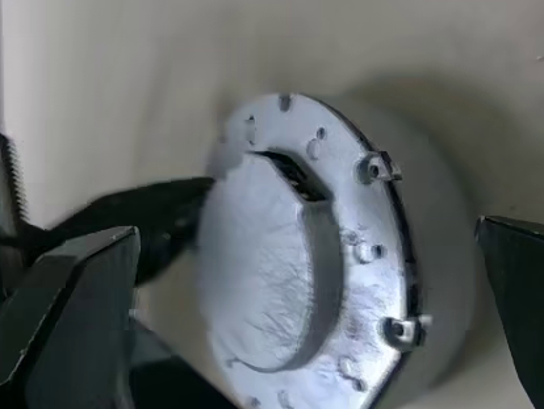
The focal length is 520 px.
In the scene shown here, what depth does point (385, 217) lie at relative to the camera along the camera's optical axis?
113 millimetres

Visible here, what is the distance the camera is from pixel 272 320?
5.31 inches

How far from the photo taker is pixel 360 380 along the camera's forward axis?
0.399 ft

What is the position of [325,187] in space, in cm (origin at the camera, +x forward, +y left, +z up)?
(12.7, -1.3, 0.4)

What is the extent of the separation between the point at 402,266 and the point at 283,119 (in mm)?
52

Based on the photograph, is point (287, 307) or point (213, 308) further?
point (213, 308)

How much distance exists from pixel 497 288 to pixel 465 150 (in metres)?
0.044

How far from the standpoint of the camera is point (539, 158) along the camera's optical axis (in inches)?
4.61

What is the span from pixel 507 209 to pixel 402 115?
0.124ft

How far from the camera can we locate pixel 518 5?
117 millimetres

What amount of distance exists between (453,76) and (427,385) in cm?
8.4

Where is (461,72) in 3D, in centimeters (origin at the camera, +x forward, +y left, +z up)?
(12.9, -4.7, 3.3)

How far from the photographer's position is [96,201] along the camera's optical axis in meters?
0.179

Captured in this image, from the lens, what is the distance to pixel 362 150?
0.382ft

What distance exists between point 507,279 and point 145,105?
0.701ft

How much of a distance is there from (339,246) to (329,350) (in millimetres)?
27

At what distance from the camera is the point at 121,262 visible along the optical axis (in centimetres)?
9.3

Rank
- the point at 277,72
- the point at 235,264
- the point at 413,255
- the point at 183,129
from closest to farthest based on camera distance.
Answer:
the point at 413,255, the point at 235,264, the point at 277,72, the point at 183,129

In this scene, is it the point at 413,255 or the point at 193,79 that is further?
the point at 193,79

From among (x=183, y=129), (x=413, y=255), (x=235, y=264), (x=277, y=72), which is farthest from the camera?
(x=183, y=129)

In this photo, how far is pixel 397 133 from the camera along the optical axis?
12.9 centimetres

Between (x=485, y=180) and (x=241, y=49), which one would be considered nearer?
(x=485, y=180)

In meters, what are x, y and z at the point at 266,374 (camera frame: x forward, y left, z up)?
(0.150, 0.002, -0.049)
